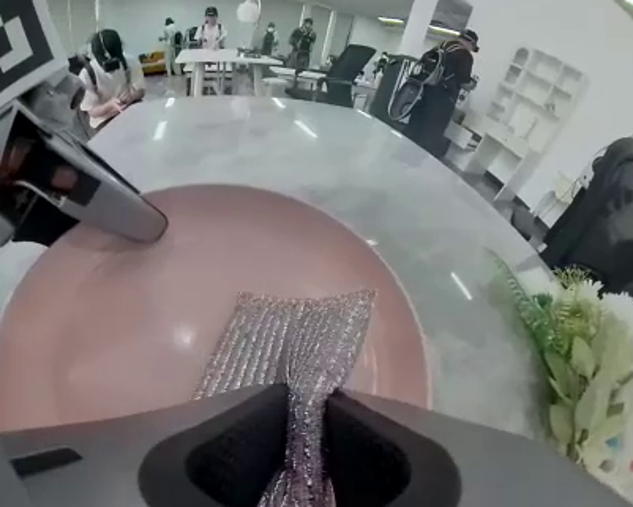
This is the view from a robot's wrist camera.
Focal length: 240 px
- How far are the spot at [114, 378] and the spot at [512, 139] from each other, in inches?
= 146.1
- Camera-wise, the spot at [512, 139] or the spot at [354, 269], which is closer?
= spot at [354, 269]
- Depth reading at the spot at [134, 324], in inches?
= 5.0
- Is the spot at [262, 136] or is the spot at [92, 270] the farther one from the camera?
= spot at [262, 136]
- Could you estimate how far the spot at [512, 184] is from the camera, in inches?
= 96.7
- How far away does the spot at [114, 378] sit from the point where this was shot, in inches?
= 4.1
